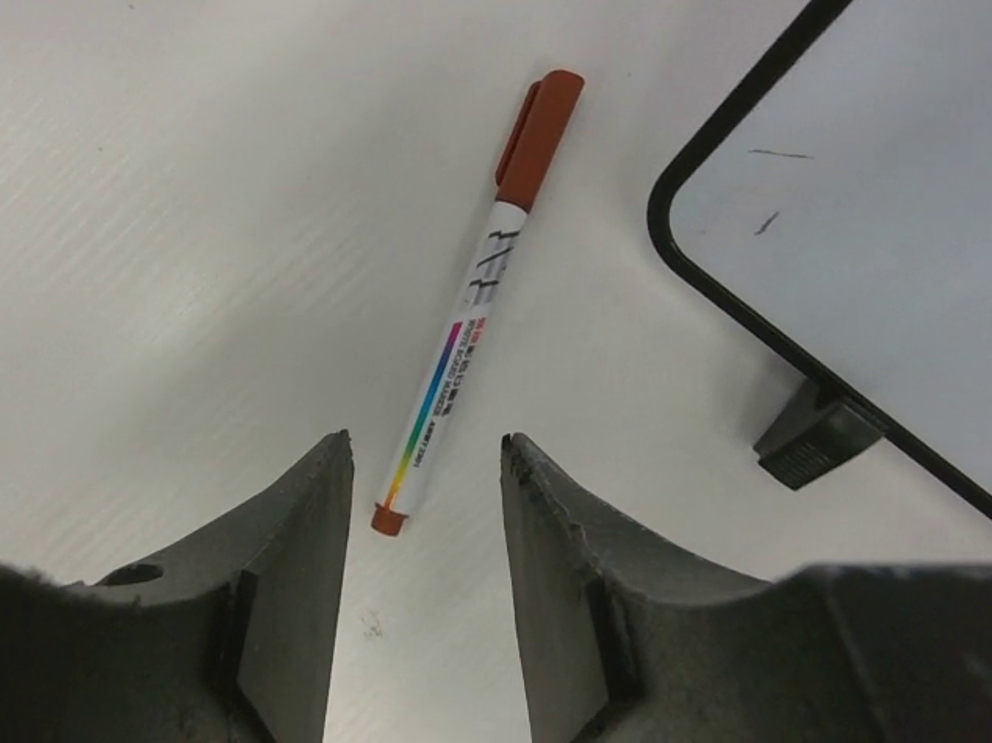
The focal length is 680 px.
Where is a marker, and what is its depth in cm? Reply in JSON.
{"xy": [553, 94], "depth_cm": 19.0}
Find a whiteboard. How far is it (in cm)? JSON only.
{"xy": [884, 211], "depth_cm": 14.3}
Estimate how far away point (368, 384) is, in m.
0.198
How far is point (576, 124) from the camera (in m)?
0.198
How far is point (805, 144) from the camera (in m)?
0.143
